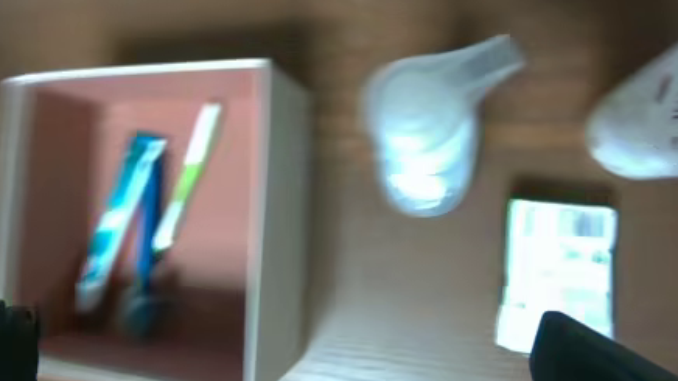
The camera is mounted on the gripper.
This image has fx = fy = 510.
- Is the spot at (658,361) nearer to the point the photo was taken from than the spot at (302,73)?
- Yes
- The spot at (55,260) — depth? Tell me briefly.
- About 13.9 inches from the camera.
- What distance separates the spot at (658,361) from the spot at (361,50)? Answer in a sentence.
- They're about 10.1 inches apart.
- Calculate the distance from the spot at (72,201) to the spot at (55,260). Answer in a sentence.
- That's roughly 1.8 inches.
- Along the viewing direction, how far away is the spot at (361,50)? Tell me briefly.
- Roughly 13.9 inches from the viewpoint.
